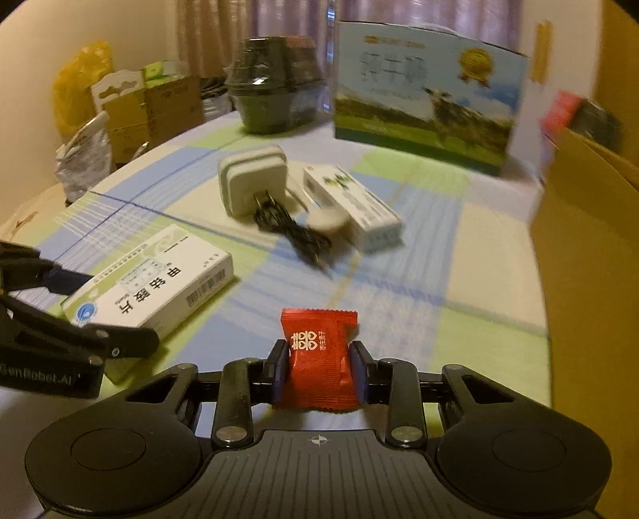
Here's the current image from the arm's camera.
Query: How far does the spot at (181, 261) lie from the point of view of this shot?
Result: ~19.5 centimeters
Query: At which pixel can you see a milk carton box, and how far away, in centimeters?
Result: (423, 91), 33.9 centimeters
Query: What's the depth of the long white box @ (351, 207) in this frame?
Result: ~24.2 centimeters
